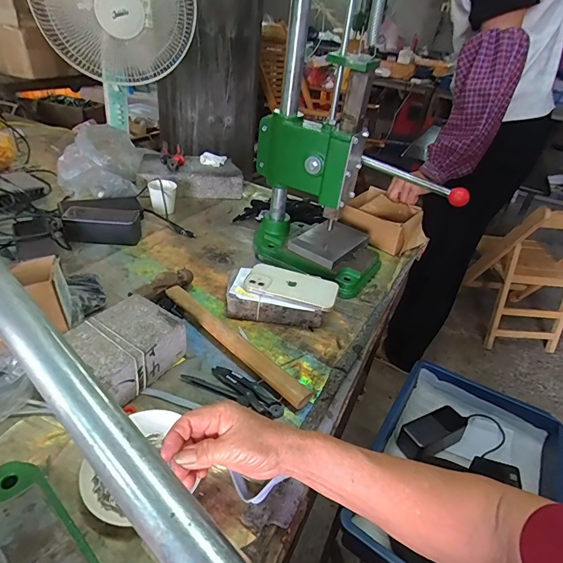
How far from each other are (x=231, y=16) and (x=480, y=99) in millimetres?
1263

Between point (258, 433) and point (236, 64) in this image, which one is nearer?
point (258, 433)

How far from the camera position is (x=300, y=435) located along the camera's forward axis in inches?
13.91

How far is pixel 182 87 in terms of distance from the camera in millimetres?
1723

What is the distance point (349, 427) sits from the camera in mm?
1094

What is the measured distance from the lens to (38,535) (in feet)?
1.010

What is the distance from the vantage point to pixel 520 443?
73.3 centimetres

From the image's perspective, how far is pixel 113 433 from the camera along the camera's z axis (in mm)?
121

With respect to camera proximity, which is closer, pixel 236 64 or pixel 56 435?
pixel 56 435

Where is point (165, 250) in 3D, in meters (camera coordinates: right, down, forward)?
(-0.224, -0.060, 0.750)

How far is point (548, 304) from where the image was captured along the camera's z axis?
1662 mm

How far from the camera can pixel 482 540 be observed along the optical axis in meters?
0.303

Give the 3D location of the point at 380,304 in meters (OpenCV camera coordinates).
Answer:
(0.171, 0.040, 0.661)

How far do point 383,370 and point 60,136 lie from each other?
4.267 feet

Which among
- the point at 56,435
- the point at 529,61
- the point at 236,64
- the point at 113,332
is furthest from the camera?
the point at 236,64

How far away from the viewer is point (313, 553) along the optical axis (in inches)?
32.82

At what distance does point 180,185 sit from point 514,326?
125.3 centimetres

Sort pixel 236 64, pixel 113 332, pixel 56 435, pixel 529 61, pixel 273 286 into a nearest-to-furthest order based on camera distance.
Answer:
pixel 56 435 < pixel 113 332 < pixel 273 286 < pixel 529 61 < pixel 236 64

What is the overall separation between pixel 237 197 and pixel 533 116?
68.4cm

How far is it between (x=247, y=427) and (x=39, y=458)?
0.790 feet

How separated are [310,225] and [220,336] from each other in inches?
14.65

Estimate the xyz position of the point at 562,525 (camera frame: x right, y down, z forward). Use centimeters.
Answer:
(19.7, 17.1, 26.4)

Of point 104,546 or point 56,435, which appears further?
point 56,435
